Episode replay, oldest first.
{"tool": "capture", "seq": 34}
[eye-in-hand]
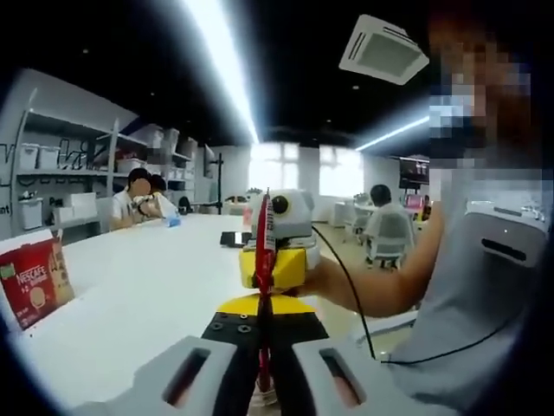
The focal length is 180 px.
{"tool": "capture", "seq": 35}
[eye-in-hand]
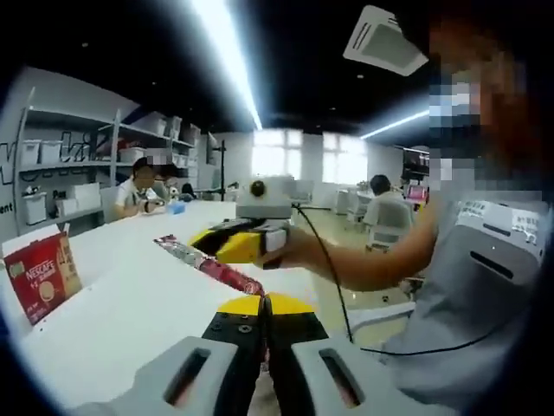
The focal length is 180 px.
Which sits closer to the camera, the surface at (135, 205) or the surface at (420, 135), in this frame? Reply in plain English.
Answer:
the surface at (135, 205)
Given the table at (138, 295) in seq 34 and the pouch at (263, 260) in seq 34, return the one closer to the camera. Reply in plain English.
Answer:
The pouch sits closer.
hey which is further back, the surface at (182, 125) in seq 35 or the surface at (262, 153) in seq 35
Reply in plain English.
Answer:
The surface at (262, 153) in seq 35, it's more distant.
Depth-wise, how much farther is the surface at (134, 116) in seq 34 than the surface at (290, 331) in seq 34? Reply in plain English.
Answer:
It's 2.34 meters farther away.
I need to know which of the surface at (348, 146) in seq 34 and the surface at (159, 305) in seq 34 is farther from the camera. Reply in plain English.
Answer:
The surface at (348, 146) in seq 34 is more distant.
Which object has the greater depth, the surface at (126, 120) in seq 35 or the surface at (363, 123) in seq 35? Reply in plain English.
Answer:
The surface at (363, 123) in seq 35 lies farther out.
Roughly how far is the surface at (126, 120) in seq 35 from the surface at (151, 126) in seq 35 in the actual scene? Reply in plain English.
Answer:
Around 0.54 meters, point to point.
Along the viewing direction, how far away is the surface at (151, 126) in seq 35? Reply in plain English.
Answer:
Its depth is about 2.62 meters.
